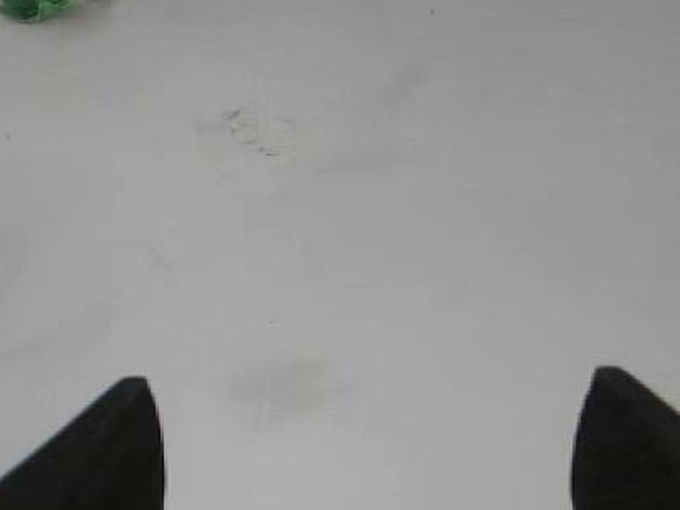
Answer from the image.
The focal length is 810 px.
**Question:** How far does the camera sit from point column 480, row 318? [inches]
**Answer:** 15.3 in

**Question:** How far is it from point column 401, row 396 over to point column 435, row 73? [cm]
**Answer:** 22.9 cm

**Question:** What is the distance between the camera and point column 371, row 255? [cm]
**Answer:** 42.0 cm

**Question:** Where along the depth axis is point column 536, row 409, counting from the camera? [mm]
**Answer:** 355 mm

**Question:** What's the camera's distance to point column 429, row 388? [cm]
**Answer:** 36.7 cm

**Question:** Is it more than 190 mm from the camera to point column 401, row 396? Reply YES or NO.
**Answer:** YES

